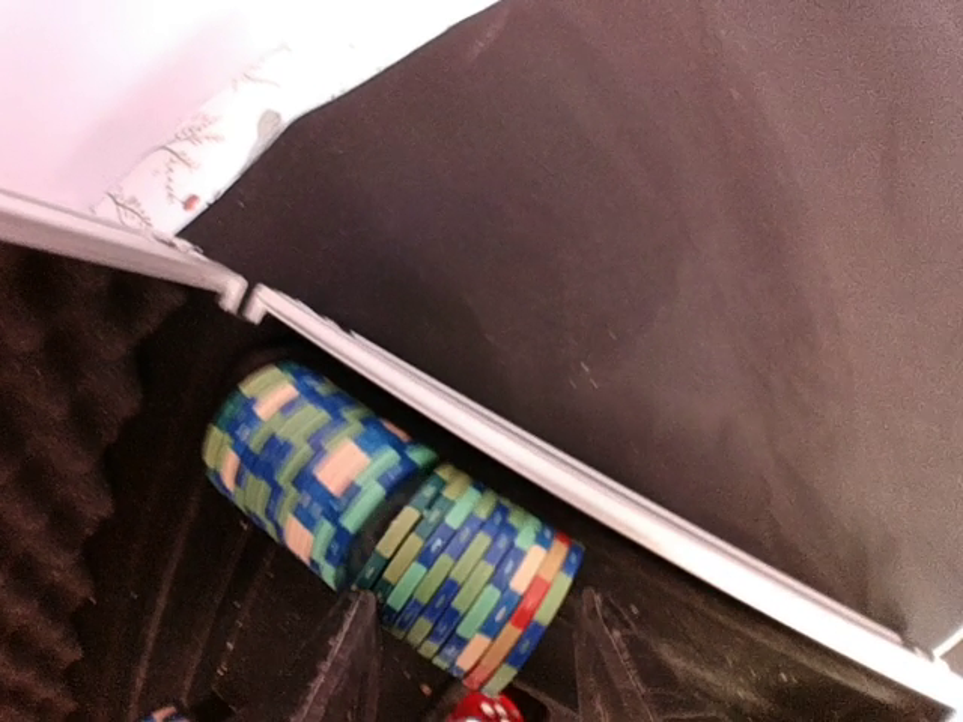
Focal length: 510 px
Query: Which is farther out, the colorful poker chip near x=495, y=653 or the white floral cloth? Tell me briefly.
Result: It's the white floral cloth.
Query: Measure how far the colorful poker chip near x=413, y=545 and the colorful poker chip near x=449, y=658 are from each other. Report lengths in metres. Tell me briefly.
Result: Around 0.023 m.
